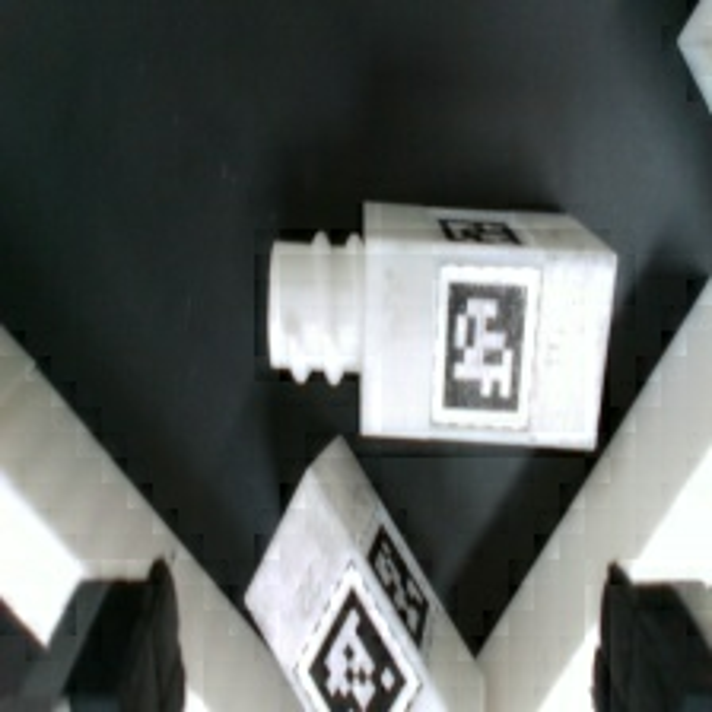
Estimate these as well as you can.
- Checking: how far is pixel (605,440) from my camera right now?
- 167 mm, roughly.
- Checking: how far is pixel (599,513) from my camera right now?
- 160 mm, roughly.
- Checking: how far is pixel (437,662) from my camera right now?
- 140 mm, roughly.
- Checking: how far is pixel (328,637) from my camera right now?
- 138 mm, roughly.
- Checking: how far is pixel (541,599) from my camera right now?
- 166 mm, roughly.
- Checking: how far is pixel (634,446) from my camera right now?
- 158 mm, roughly.
